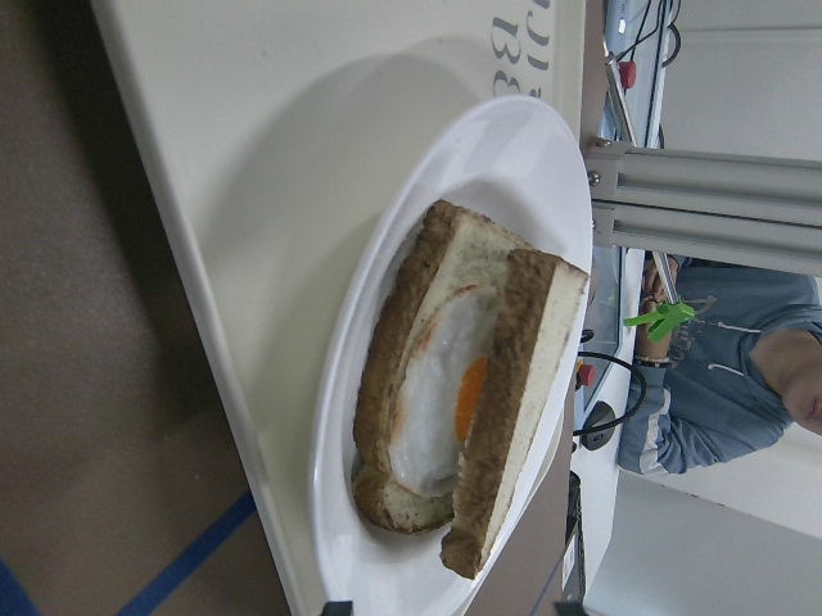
The segment joining the egg at pixel (x=441, y=388) and the bread at pixel (x=464, y=250) has a length of 0.053 m.
The maximum extent of the bread at pixel (x=464, y=250) is roughly 0.122 m.
The true width of the bread at pixel (x=464, y=250) is 0.065 m.
